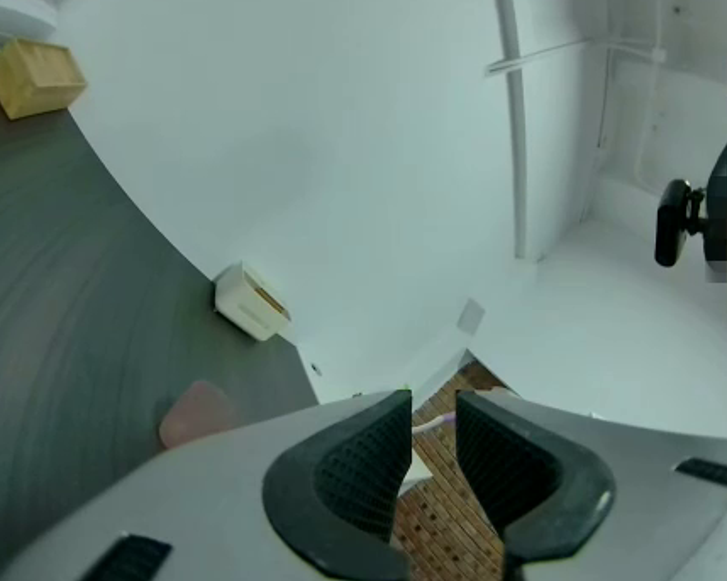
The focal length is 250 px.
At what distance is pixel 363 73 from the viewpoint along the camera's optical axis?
571mm

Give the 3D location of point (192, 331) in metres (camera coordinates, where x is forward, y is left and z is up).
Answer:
(0.533, 0.374, -0.091)

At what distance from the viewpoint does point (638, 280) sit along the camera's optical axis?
1.147 meters

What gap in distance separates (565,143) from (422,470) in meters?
1.946

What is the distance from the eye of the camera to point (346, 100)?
606mm

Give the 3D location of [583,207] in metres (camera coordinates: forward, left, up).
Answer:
(1.521, -1.772, 0.673)

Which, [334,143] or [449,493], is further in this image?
[449,493]

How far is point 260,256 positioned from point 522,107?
1166mm

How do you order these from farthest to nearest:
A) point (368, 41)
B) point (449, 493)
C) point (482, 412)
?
point (449, 493), point (368, 41), point (482, 412)

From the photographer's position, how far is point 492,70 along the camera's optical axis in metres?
0.676

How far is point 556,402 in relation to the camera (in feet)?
3.627

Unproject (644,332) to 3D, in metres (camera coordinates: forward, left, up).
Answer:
(0.980, -1.691, -0.316)

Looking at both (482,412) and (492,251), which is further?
(492,251)

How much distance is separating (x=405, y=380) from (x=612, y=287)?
1.562 m

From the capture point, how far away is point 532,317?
4.676 ft

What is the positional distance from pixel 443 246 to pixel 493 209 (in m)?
0.358

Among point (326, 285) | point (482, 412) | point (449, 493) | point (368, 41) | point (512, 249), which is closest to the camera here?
point (482, 412)

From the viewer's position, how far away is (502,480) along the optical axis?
7.3 centimetres

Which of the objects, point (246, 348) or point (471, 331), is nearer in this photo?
point (246, 348)

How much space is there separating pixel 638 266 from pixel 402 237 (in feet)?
6.017

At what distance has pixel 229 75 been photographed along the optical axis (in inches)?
18.32

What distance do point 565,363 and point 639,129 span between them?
1661 mm

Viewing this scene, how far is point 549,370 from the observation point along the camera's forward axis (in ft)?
3.979
